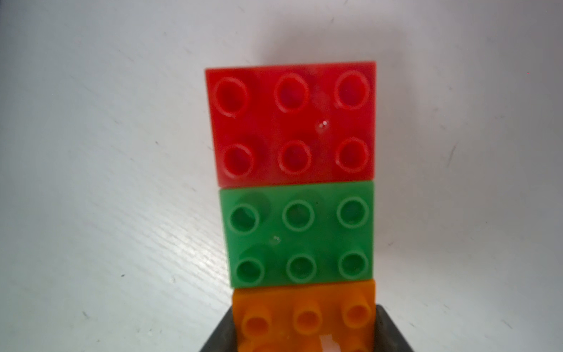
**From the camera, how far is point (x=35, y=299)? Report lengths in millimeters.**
approx. 127 millimeters

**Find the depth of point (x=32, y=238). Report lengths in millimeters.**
approx. 121 millimeters

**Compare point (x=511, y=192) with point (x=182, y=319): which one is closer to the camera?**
point (x=511, y=192)

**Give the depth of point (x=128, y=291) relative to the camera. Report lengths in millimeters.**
approx. 124 millimeters

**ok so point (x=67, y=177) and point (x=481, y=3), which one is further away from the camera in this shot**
point (x=67, y=177)

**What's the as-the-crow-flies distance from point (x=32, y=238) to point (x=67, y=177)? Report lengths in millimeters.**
approx. 34 millimeters

